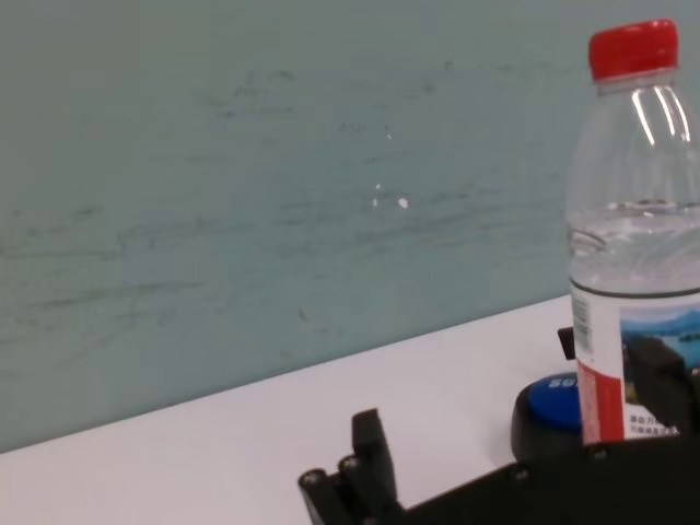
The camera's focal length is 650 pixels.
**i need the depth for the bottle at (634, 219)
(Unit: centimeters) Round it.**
25 cm from the camera.

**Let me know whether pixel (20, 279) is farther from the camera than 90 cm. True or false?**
false

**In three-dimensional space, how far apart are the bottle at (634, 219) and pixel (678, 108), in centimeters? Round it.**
It's about 5 cm.

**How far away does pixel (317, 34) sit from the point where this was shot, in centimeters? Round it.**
About 51 cm.

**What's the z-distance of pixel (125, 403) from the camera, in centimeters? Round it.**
About 51 cm from the camera.

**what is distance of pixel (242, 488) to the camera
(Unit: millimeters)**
395 mm.

